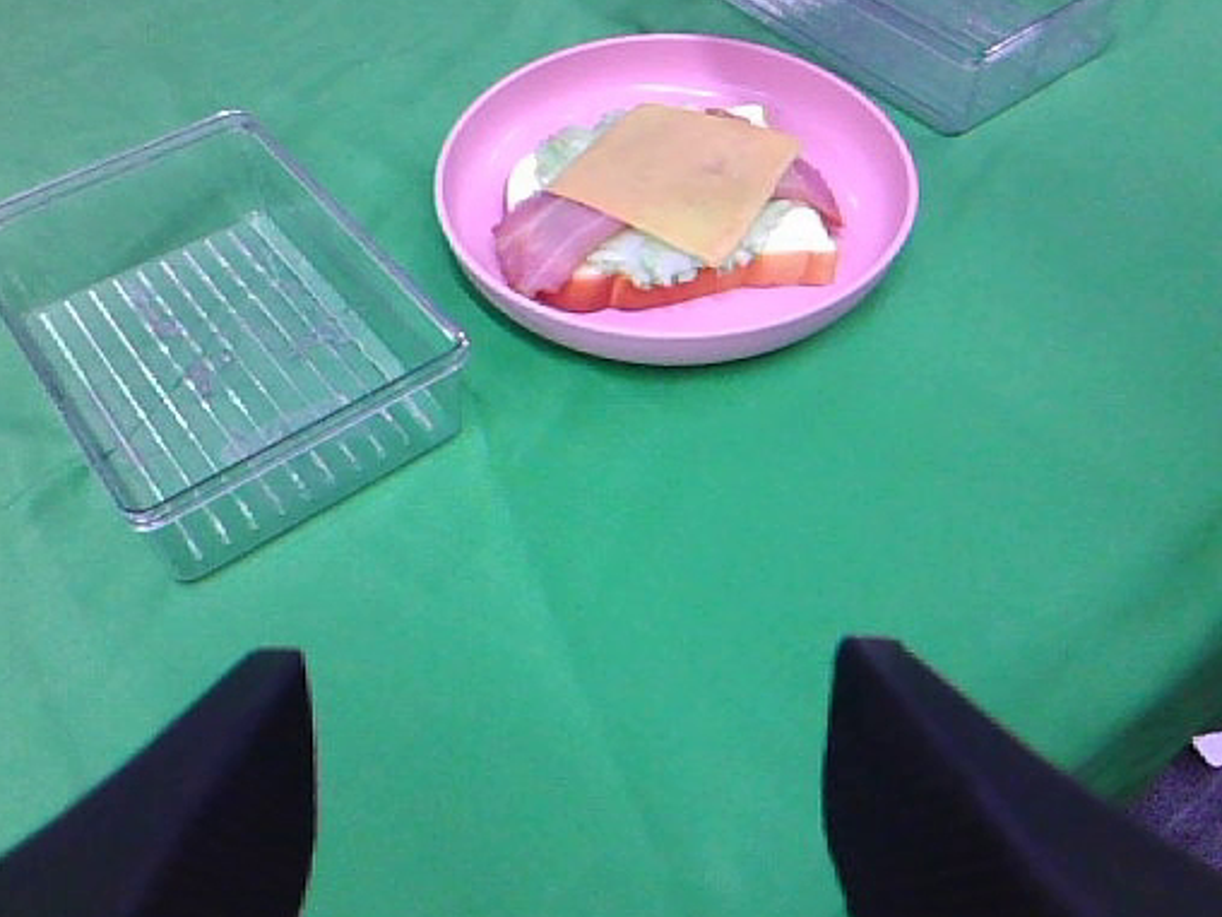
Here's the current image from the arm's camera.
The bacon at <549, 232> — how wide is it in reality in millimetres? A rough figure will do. 44 mm
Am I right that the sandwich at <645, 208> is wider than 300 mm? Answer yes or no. No
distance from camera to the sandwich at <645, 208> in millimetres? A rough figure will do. 504 mm
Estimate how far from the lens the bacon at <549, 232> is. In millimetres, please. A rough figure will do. 505 mm
